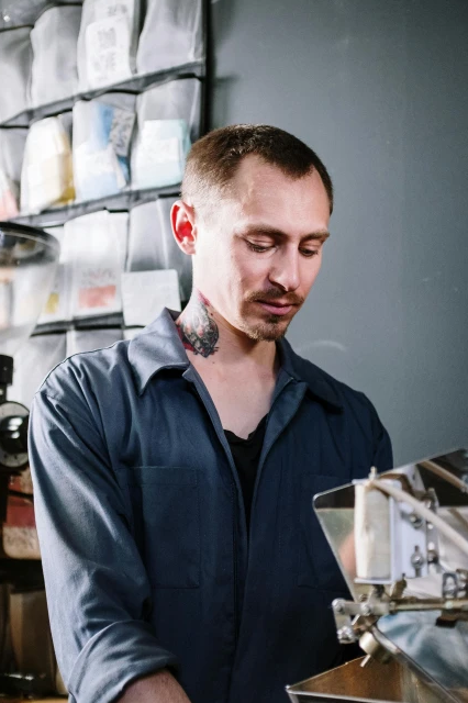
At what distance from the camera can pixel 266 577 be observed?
1.42m

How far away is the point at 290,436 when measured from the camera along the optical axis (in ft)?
5.09

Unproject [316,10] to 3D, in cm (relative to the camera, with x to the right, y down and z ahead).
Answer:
(21, -87, 214)

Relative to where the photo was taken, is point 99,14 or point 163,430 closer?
point 163,430

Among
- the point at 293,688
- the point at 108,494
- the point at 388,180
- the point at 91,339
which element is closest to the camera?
the point at 293,688

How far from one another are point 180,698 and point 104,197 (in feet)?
5.59

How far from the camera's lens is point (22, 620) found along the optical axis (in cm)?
218

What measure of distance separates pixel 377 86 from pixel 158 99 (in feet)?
2.22

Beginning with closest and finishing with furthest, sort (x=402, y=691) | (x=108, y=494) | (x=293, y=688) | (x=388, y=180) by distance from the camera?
(x=293, y=688) < (x=402, y=691) < (x=108, y=494) < (x=388, y=180)

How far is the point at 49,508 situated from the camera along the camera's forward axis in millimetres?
1281

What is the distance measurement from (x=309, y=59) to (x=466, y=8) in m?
0.42

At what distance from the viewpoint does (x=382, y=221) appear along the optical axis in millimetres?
1969

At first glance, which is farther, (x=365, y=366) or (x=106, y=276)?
(x=106, y=276)

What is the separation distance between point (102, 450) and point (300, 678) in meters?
0.50

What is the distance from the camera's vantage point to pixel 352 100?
2054 millimetres

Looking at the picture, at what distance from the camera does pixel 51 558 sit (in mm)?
1245

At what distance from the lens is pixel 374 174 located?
1994 millimetres

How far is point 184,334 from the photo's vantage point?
164 cm

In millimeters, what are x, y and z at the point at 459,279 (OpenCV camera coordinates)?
(493, -157, 1841)

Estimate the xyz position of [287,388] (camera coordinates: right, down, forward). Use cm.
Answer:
(10, 7, 160)

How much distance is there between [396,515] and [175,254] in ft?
5.01

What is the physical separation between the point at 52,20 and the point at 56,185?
551 mm

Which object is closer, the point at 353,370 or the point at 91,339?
the point at 353,370
